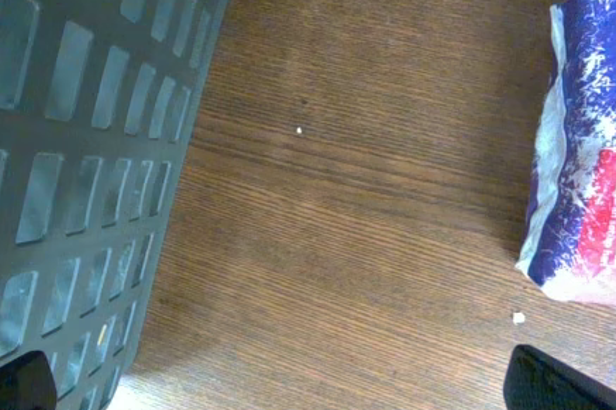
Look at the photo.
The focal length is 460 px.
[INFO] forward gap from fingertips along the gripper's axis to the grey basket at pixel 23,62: 46 mm
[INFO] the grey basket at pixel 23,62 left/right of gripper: Left
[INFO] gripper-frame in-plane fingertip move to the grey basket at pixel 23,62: 64 mm to the left, then 56 mm up
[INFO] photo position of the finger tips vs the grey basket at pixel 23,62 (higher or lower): Lower
